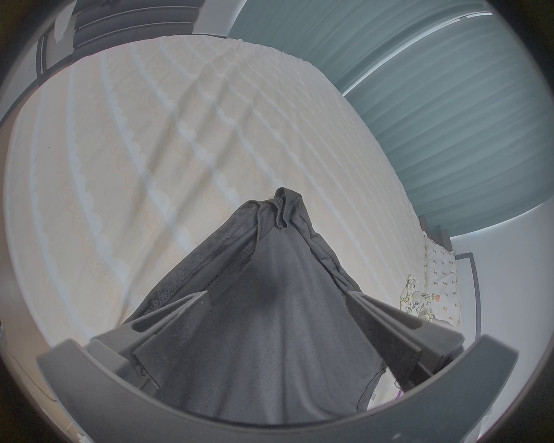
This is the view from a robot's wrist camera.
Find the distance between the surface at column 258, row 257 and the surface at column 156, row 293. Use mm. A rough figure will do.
118
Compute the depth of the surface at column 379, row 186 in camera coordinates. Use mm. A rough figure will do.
520
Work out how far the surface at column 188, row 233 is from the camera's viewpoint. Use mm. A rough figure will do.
144
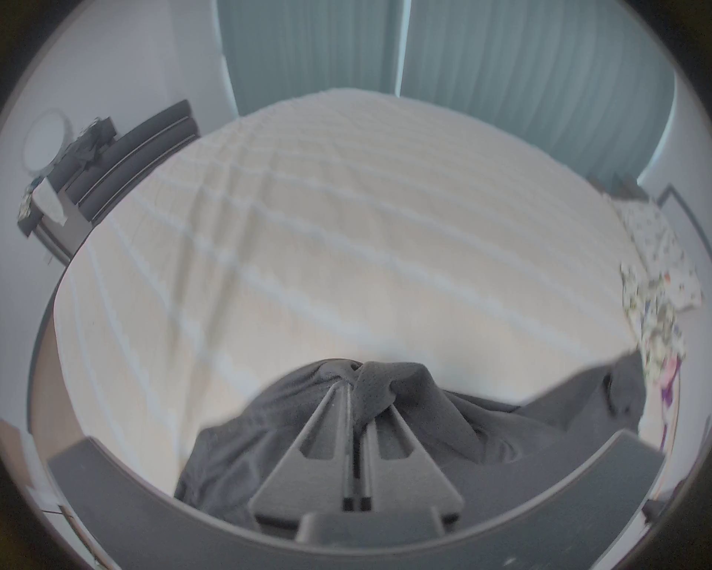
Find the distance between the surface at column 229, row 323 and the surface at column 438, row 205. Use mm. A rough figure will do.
275
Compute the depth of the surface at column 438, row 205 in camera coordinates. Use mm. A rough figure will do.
234
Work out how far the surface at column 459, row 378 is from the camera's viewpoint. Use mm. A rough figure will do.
134
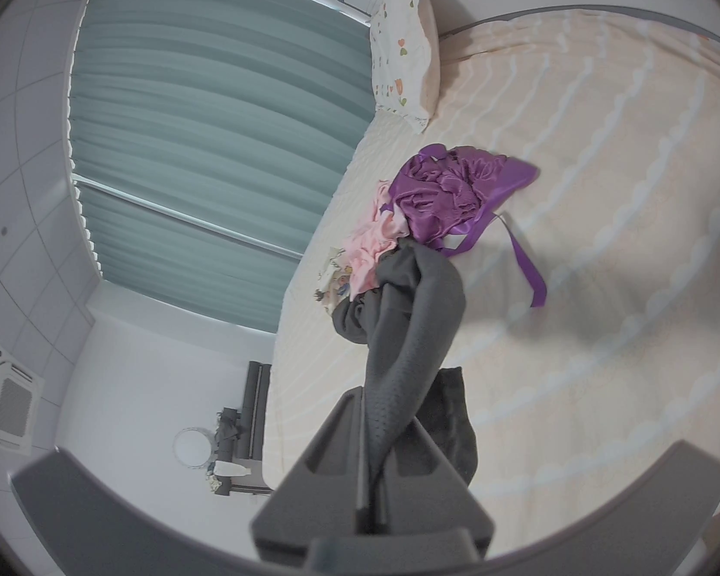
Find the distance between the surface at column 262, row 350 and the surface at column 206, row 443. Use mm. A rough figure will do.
1412
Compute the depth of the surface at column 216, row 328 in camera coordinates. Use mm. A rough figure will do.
2693
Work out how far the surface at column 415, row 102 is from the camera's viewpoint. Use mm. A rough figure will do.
448
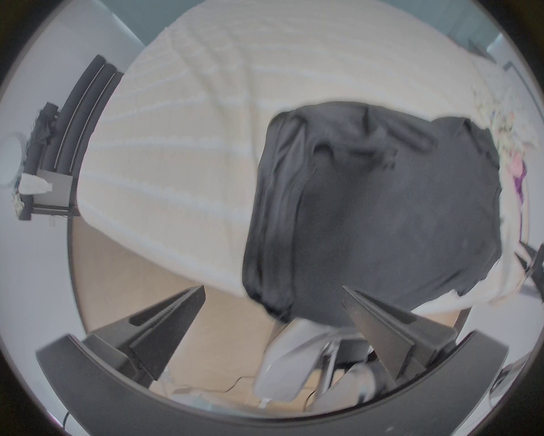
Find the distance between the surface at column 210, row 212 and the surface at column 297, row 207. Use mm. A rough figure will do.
103
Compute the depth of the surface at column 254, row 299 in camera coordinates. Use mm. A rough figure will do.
160
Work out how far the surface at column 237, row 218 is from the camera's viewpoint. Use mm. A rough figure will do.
167
